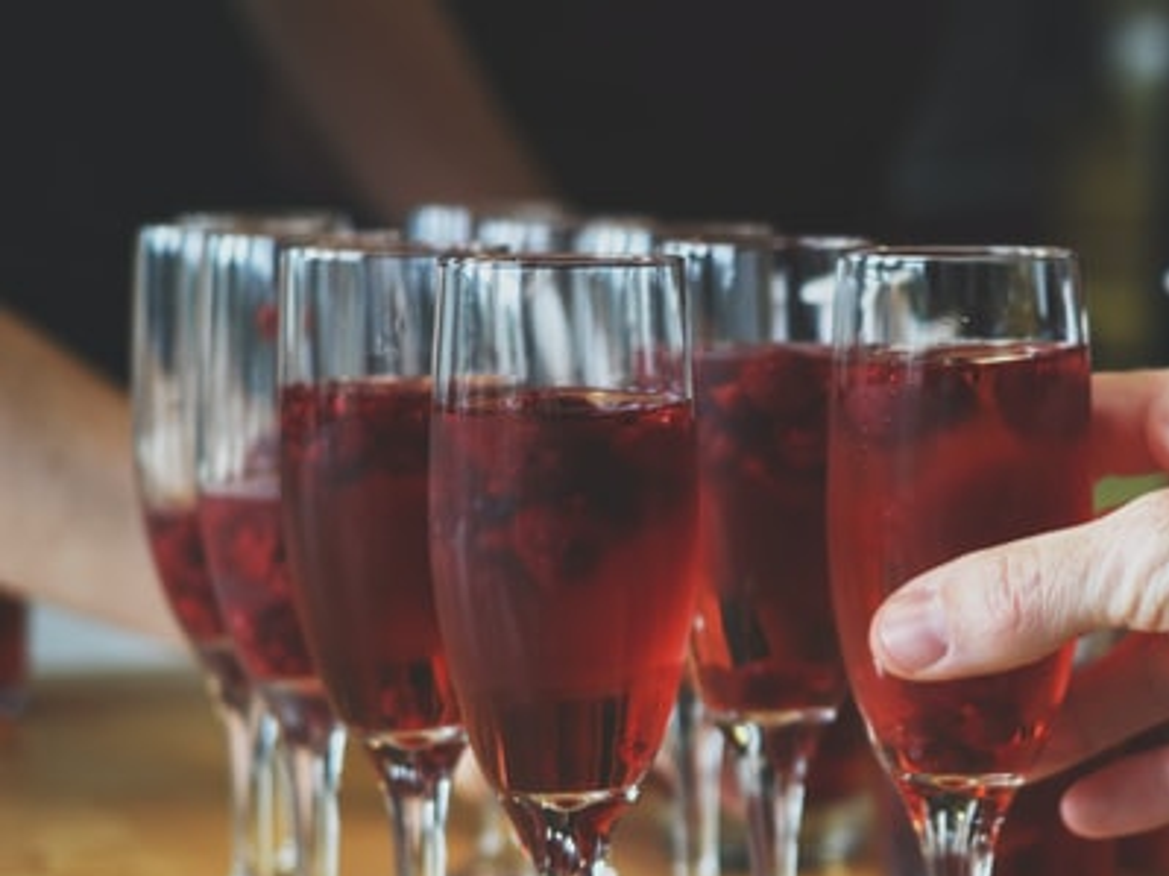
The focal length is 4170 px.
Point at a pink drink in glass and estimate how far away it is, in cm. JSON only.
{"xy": [566, 587], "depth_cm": 83.3}
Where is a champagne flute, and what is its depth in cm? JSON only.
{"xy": [385, 672], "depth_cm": 91.9}
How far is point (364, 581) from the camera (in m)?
0.912
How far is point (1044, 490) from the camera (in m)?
0.870
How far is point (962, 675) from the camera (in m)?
0.871
